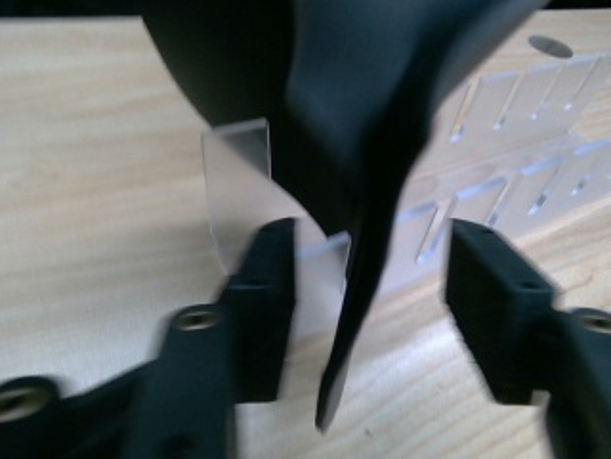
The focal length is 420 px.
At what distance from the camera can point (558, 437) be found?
0.212 feet

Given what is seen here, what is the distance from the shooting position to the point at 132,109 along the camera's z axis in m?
0.270

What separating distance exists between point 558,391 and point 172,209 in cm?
19.5

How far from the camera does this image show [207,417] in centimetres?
5.1

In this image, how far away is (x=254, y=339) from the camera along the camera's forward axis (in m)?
0.078

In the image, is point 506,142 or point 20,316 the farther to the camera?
point 506,142

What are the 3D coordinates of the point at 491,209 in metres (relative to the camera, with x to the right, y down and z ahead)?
(0.086, -0.009, 0.185)

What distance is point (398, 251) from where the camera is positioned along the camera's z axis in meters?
0.172

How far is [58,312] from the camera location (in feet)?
0.585

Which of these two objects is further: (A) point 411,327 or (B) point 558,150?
(B) point 558,150

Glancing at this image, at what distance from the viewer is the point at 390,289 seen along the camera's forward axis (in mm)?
202

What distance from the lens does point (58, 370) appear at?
0.164 m

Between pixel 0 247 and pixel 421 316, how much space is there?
19.6 cm

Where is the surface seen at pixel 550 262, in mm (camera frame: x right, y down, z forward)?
(141, 19, 228)

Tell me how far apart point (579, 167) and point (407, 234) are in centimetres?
11.4

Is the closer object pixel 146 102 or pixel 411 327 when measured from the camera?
pixel 411 327

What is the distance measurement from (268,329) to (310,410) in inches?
4.01
